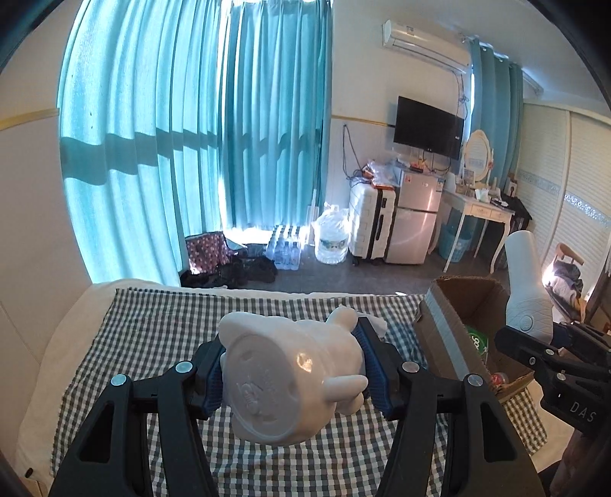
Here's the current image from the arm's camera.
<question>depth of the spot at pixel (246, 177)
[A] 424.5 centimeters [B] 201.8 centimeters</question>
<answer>B</answer>
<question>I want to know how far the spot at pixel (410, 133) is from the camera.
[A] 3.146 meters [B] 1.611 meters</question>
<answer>B</answer>
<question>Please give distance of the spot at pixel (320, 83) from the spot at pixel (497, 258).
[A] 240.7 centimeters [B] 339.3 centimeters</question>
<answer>A</answer>
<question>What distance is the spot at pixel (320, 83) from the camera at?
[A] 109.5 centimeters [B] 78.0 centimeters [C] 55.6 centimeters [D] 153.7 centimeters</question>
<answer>D</answer>
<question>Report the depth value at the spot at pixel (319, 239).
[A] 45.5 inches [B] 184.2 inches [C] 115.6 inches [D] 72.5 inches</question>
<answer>D</answer>
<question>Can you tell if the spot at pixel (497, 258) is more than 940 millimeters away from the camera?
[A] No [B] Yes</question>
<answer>B</answer>
